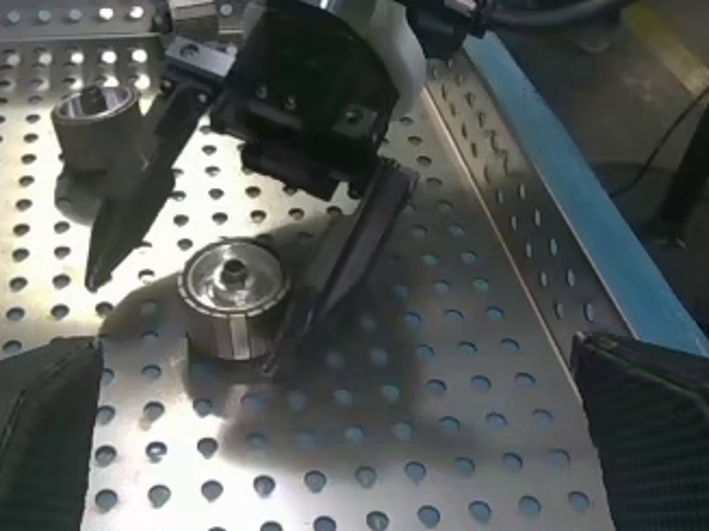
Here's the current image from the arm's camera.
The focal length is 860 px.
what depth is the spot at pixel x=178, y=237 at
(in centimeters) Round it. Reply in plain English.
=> The spot at pixel x=178, y=237 lies at roughly 31 centimeters from the camera.
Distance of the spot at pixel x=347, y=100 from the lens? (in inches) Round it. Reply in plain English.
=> From the viewpoint of this photo, the spot at pixel x=347, y=100 is 11 inches away.
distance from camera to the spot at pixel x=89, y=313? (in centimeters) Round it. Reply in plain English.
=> Looking through the camera, the spot at pixel x=89, y=313 is about 28 centimeters away.
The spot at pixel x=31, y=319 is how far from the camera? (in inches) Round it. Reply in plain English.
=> The z-distance from the camera to the spot at pixel x=31, y=319 is 11 inches.
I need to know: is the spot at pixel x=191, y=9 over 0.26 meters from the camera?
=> yes
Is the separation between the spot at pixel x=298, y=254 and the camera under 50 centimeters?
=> yes
